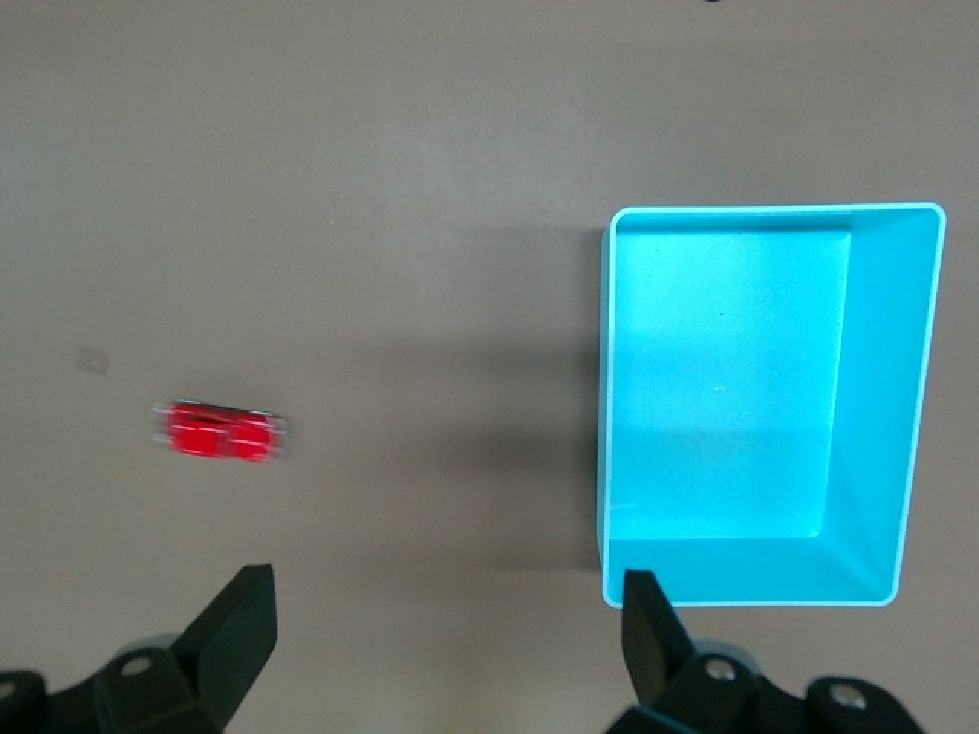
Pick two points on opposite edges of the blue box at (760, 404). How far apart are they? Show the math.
Actual span ≈ 24.1 cm
Endpoints: (600, 404), (921, 404)
Span in pixels = 921 − 600 = 321 px
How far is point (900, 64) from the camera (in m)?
0.488
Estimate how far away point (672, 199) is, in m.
0.515
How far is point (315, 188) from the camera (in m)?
0.520
